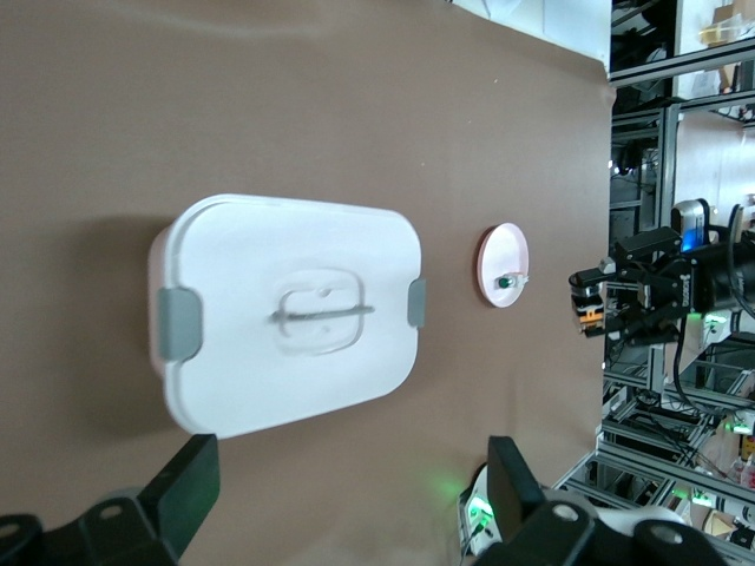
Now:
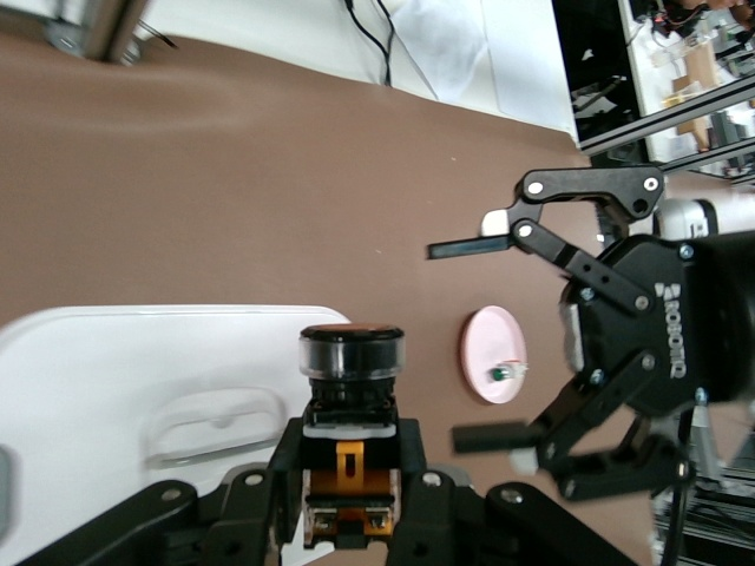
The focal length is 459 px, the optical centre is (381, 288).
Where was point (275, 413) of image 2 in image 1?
[356, 291]
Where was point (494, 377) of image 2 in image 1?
[500, 285]
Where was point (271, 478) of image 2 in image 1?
on the gripper
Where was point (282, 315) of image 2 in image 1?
[366, 216]
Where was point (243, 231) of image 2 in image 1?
[318, 136]
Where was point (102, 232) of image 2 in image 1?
[211, 127]
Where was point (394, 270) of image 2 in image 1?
[433, 183]
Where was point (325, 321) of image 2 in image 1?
[397, 225]
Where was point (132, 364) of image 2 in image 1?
[268, 243]
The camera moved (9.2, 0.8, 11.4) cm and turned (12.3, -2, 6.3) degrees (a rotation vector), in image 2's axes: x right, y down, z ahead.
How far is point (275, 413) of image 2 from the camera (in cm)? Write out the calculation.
Match in image 1: (356, 291)
Lens distortion: small
Corrected for the turn = (356, 291) rotated by (-12.3, 2, -6.3) degrees = (378, 393)
Disparity in x = 378 − 275 = 103 px
Pixels from centre = 378 − 381 = -3 px
Depth = (focal length × move right − pixels from centre × move ahead) ÷ disparity = (459 × 9.2 − (-3) × 11.4) ÷ 103 = (4222.8 − (-34.2)) ÷ 103 = 4257 ÷ 103 = 41.3 cm
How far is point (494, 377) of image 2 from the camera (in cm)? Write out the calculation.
Match in image 1: (500, 285)
Lens distortion: small
Corrected for the turn = (500, 285) rotated by (-12.3, 2, -6.3) degrees = (524, 371)
Disparity in x = 524 − 494 = 30 px
Pixels from centre = 524 − 381 = 143 px
Depth = (focal length × move right − pixels from centre × move ahead) ÷ disparity = (459 × 9.2 − 143 × 11.4) ÷ 30 = (4222.8 − 1630.2) ÷ 30 = 2592.6 ÷ 30 = 86.4 cm
